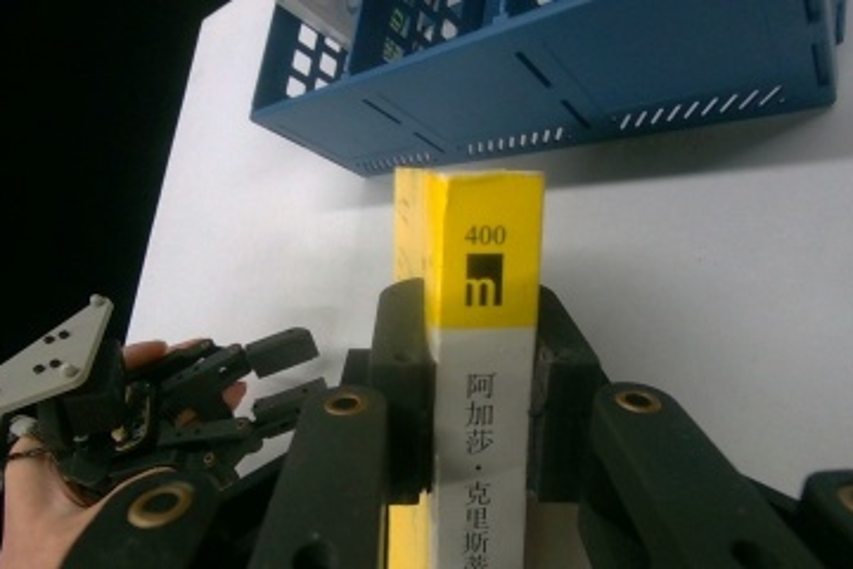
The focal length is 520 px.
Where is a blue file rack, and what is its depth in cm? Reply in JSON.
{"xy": [470, 79], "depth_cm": 20.6}
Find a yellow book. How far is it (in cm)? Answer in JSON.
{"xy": [467, 238], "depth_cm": 7.5}
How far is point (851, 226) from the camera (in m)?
0.171
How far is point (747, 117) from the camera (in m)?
0.197
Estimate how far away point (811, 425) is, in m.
0.168
